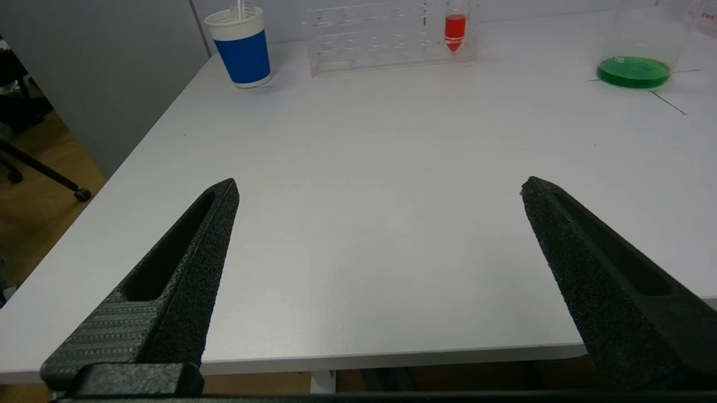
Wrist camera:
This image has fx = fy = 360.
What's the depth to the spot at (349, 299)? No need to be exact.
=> 10 inches
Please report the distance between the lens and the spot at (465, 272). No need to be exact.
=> 10 inches
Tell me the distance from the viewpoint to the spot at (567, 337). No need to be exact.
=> 8 inches
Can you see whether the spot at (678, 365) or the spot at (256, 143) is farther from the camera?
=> the spot at (256, 143)
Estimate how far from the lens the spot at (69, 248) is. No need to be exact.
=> 12 inches
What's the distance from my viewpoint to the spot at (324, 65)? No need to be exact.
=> 21 inches
